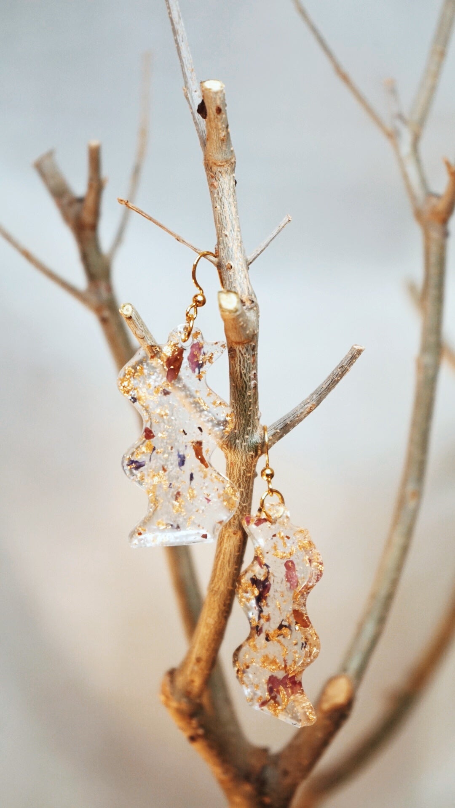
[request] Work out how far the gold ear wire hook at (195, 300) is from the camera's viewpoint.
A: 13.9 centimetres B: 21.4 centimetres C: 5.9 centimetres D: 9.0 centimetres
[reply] B
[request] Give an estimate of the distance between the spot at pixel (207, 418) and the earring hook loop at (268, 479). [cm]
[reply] 1.8 centimetres
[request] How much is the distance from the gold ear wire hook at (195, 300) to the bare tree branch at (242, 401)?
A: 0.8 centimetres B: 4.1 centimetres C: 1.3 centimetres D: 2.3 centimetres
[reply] D
